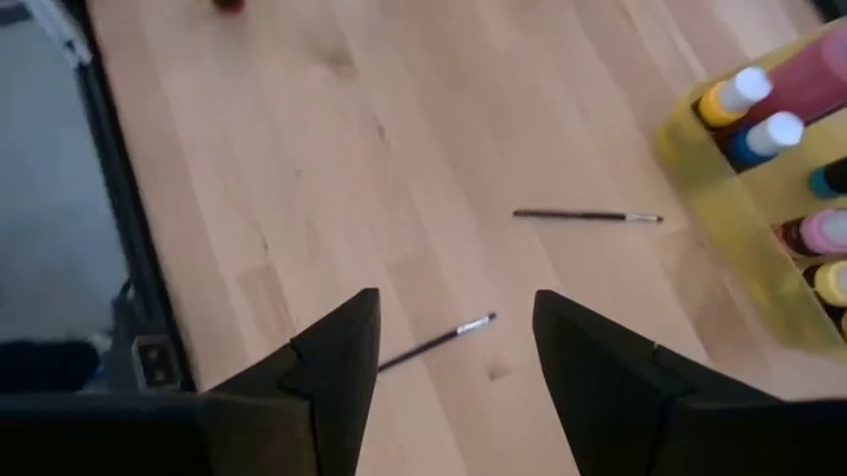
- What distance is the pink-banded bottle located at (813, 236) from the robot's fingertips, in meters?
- 0.364 m
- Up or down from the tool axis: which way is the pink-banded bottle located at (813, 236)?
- down
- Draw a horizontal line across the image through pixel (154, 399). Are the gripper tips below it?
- no
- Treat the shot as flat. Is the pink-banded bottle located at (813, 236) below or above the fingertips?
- above
